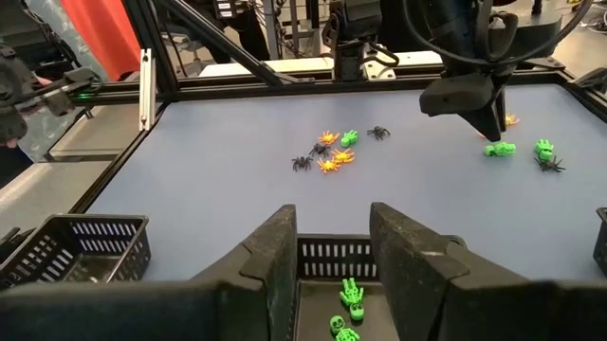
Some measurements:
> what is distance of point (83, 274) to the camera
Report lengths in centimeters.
31.8 centimeters.
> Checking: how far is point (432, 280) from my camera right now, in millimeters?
64 millimeters.
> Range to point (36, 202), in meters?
0.437 meters.
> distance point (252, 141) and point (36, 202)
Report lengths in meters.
0.320 meters.
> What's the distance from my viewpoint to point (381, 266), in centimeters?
9.3 centimeters.
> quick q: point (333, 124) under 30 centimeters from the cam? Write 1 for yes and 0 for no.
0
